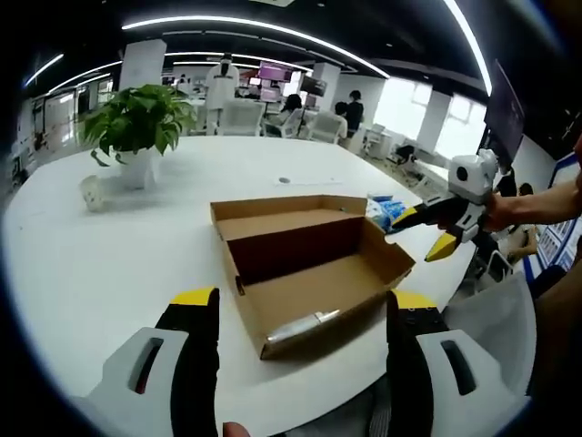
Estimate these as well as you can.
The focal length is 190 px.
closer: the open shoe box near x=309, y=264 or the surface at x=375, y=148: the open shoe box near x=309, y=264
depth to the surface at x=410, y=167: 4.19 m
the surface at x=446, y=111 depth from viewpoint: 3.28 m
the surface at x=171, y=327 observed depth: 0.06 m
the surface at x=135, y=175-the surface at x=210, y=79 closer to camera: the surface at x=135, y=175
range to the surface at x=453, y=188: 0.23 m
